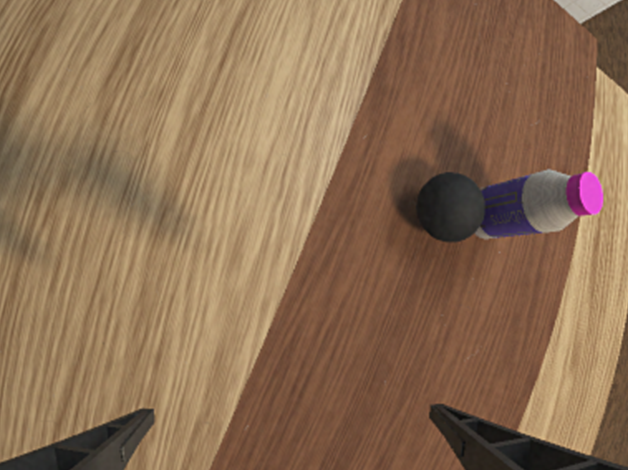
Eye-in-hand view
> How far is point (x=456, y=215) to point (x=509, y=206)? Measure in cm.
Approx. 5.0 cm.
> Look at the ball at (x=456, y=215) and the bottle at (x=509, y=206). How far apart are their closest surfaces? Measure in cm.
Approx. 0.8 cm.
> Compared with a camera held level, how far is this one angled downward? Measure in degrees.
Approx. 73°.
